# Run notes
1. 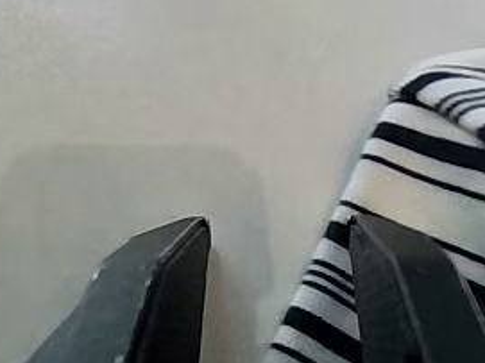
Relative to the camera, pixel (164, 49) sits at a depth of 0.122 metres.
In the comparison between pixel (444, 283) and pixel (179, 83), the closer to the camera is pixel (444, 283).
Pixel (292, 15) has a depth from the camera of 0.126 metres.
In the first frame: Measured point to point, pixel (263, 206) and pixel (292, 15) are 0.048 metres apart.
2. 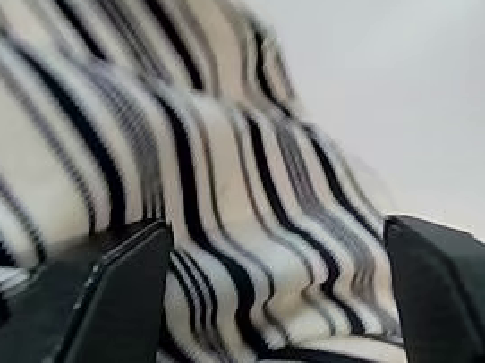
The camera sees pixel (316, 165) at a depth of 0.155 metres.
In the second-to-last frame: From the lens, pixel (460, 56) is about 0.120 metres away.
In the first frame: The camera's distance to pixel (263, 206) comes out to 0.108 metres.
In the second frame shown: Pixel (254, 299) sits 0.117 metres from the camera.
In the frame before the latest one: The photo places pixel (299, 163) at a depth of 0.111 metres.
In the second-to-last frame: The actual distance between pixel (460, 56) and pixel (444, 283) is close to 0.069 metres.
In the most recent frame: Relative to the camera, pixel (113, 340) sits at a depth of 0.070 metres.
